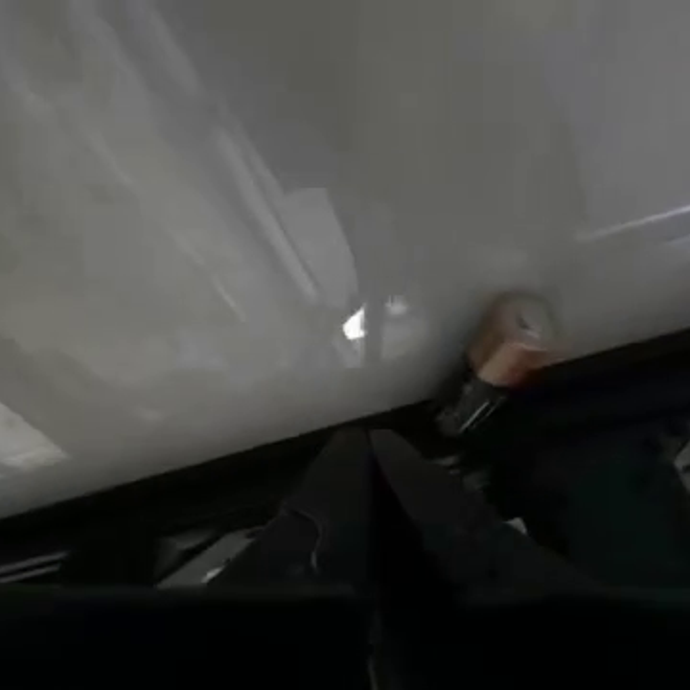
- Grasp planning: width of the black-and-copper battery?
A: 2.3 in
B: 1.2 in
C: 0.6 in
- C
